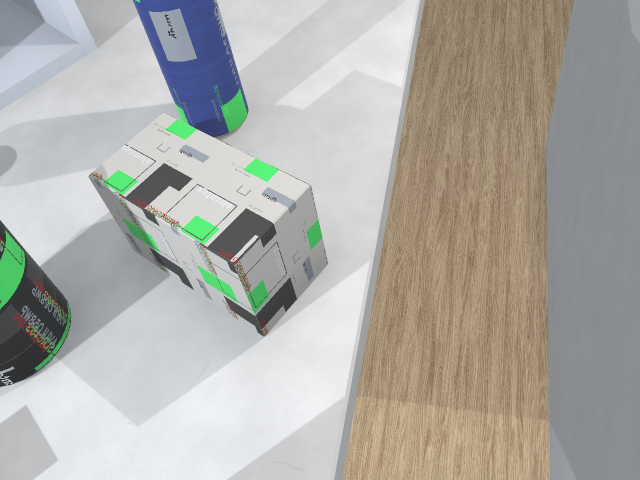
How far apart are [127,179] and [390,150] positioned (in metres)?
0.19

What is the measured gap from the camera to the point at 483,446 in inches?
48.06

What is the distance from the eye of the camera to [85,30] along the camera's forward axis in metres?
0.58

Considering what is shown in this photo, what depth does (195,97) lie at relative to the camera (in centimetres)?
46.4

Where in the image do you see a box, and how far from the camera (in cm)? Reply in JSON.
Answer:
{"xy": [215, 219], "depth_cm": 34.7}

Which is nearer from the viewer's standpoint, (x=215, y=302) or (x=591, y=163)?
(x=215, y=302)

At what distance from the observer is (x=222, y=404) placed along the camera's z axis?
1.197 feet

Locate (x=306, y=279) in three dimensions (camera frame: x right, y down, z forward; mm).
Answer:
(-8, 24, 398)

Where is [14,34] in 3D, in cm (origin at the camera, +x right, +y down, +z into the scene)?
(-29.0, -19.5, 60.9)

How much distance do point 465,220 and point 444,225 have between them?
5.2 cm

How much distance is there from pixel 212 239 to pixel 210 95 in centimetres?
16.5

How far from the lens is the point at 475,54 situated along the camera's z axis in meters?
1.92

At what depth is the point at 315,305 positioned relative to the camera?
39.6cm

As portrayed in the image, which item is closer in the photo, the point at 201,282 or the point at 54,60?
the point at 201,282

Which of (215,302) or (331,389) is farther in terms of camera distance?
(215,302)

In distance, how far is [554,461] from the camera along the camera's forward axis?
44.69 inches

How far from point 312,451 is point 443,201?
1308 millimetres

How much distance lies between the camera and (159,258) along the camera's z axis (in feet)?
1.35
